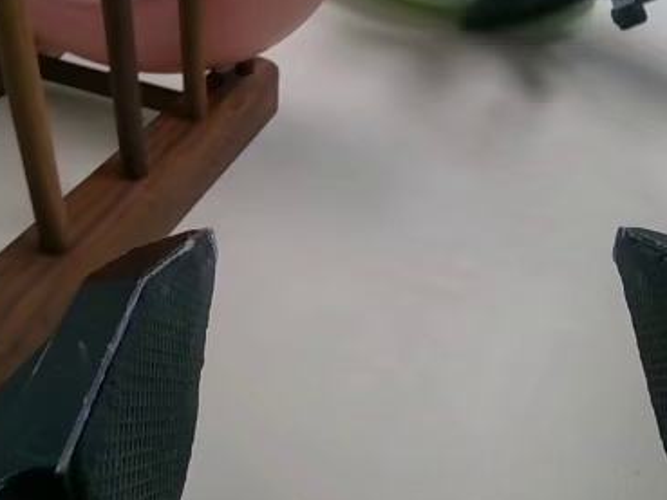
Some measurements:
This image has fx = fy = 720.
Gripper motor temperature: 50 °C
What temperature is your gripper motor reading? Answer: My gripper motor is reading 50 °C.
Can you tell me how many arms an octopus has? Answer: An octopus has eight arms.
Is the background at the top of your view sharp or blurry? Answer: Blurry
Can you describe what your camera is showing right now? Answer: I see my two dark gripper fingers open over a pale surface, with a wooden frame with upright rods and a pink object at the upper left and something green and blurry at the top.
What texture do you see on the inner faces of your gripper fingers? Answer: They have a fine grid-like texture.
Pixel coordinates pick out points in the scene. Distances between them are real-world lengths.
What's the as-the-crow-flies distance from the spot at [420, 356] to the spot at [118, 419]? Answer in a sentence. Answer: The distance is about 0.135 m.
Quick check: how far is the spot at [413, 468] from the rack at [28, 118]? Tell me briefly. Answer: Close to 0.119 m.
